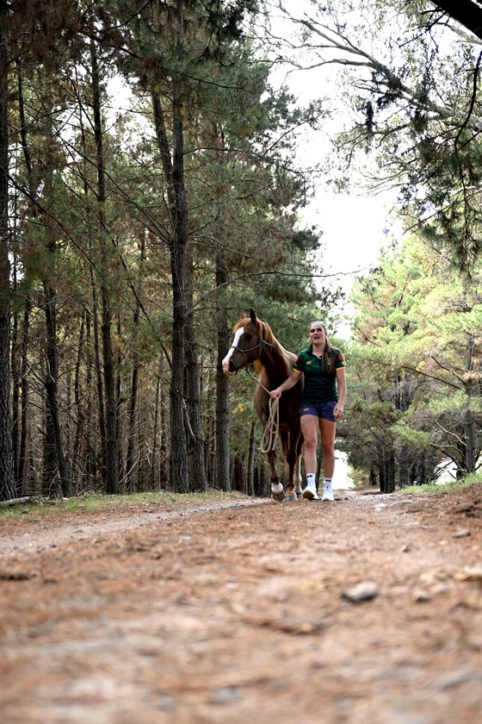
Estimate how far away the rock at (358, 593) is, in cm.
248.8
